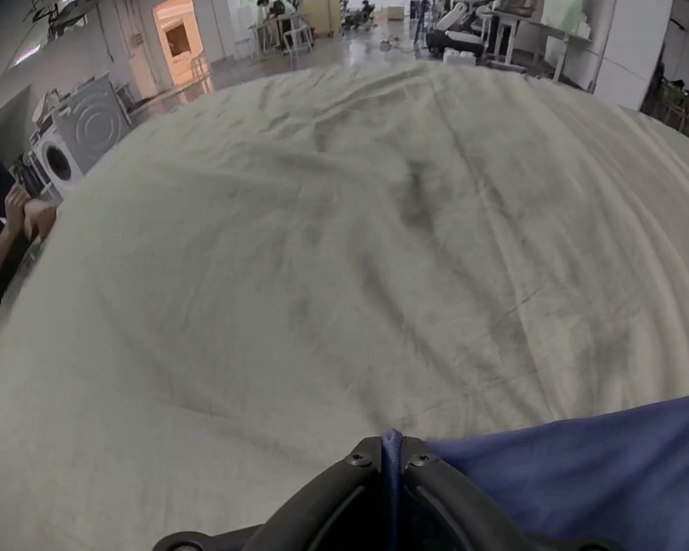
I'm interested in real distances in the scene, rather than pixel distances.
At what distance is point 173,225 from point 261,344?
0.566 ft

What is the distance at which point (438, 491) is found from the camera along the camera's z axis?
60 mm

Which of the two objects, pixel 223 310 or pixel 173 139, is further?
pixel 173 139

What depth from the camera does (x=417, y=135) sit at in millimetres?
273

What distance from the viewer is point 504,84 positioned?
421 millimetres

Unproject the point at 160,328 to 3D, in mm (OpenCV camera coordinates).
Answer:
(-127, 31, 169)

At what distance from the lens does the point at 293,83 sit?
0.51m

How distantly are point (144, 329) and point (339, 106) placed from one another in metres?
0.35

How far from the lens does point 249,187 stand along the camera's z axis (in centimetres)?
25.0

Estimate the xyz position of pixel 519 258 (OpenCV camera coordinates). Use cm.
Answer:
(10.9, -1.4, 15.8)

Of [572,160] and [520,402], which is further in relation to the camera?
[572,160]

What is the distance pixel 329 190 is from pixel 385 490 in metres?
0.21

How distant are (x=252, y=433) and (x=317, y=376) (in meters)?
0.04

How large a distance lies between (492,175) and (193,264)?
0.826ft

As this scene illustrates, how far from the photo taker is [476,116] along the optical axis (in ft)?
1.00

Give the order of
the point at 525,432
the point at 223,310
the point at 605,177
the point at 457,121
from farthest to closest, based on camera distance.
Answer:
the point at 457,121, the point at 605,177, the point at 223,310, the point at 525,432

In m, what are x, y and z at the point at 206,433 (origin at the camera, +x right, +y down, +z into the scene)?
(-0.075, 0.077, 0.122)

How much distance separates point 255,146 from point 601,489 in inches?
16.33

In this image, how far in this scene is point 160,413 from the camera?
13.2 centimetres

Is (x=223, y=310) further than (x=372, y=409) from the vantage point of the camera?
Yes

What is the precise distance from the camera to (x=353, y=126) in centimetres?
30.4

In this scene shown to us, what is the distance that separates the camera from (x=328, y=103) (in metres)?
0.38

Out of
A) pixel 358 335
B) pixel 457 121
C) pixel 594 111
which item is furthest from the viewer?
pixel 594 111
